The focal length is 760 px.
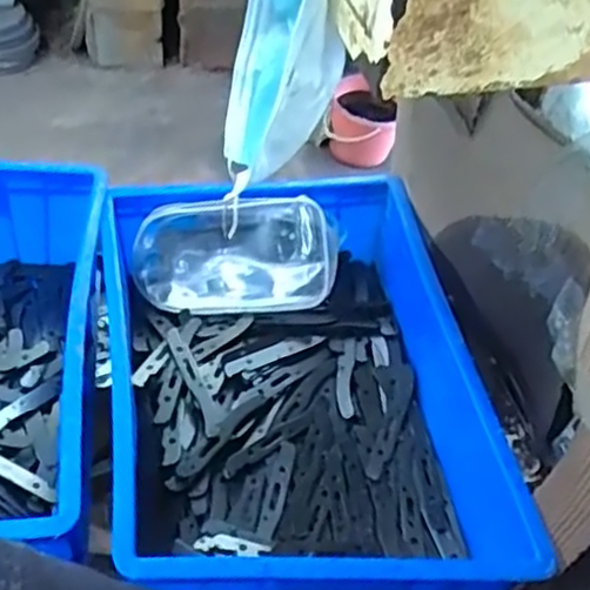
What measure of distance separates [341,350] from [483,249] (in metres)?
0.176

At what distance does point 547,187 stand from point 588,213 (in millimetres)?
42

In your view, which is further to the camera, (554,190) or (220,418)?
(220,418)

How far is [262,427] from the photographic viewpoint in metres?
0.669

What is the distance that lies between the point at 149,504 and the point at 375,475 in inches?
7.67

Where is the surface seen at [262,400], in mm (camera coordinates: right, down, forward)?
(-30, 95, 688)

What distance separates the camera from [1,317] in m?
0.727

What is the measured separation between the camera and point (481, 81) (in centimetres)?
42.1

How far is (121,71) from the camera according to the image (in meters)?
2.089

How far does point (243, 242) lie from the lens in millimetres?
748

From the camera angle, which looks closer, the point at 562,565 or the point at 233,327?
the point at 562,565

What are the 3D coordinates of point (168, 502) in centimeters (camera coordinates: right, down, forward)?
(-10.1, 16.6, 60.2)

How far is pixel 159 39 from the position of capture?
2.074 m

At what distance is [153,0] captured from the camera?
199.8 centimetres

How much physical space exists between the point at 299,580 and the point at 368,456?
0.187 meters

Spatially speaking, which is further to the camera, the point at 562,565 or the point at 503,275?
the point at 503,275

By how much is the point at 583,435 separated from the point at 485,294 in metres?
0.189

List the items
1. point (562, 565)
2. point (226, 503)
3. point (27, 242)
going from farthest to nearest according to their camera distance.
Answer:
point (27, 242) → point (226, 503) → point (562, 565)

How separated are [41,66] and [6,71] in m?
0.124

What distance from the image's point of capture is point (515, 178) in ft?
1.900

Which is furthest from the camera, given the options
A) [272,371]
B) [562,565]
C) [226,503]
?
[272,371]

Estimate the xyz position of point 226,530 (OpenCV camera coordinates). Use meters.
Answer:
(-0.055, 0.188, 0.602)

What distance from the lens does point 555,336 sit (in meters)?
0.549
